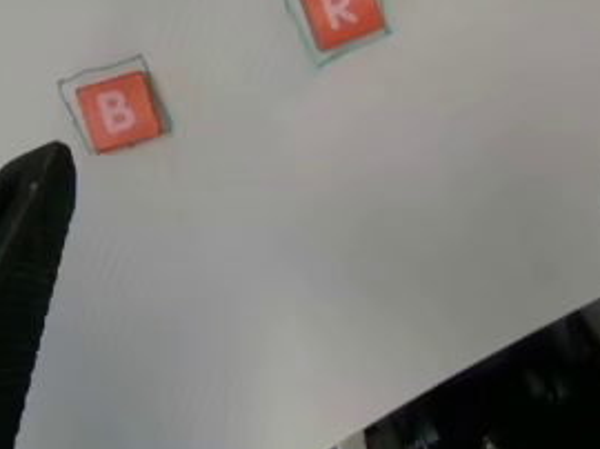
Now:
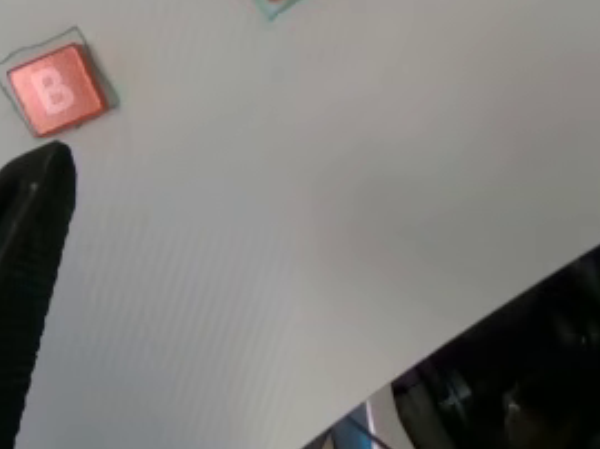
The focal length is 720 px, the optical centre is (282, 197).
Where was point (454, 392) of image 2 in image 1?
[422, 436]
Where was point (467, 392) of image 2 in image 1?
[436, 437]
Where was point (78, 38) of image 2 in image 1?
[142, 66]
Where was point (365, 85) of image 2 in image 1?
[396, 136]
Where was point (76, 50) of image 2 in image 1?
[141, 76]
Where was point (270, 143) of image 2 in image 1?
[304, 179]
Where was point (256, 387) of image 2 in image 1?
[267, 405]
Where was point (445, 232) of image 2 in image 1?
[455, 277]
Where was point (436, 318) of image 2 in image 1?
[439, 356]
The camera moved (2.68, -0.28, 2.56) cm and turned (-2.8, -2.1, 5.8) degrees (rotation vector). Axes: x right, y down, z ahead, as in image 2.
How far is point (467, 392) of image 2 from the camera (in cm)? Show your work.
Match in image 1: (436, 437)
Lens distortion: small
Without the rotation = (436, 437) rotated by (2.8, 2.1, -5.8) degrees = (483, 383)
Shift in x = 483 − 467 = 16 px
Pixels from centre = 483 − 282 = 201 px
Depth = (focal length × move right − pixels from centre × move ahead) ÷ shift = (720 × 2.68 − 201 × 2.56) ÷ 16 = (1929.6 − 514.56) ÷ 16 = 1415.04 ÷ 16 = 88.4 cm
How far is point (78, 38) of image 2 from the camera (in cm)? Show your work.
Match in image 1: (142, 66)
Lens distortion: small
Without the rotation = (142, 66) rotated by (2.8, 2.1, -5.8) degrees = (154, 44)
Shift in x = 154 − 78 = 76 px
Pixels from centre = 154 − 282 = -128 px
Depth = (focal length × move right − pixels from centre × move ahead) ÷ shift = (720 × 2.68 − (-128) × 2.56) ÷ 76 = (1929.6 − (-327.68)) ÷ 76 = 2257.28 ÷ 76 = 29.7 cm
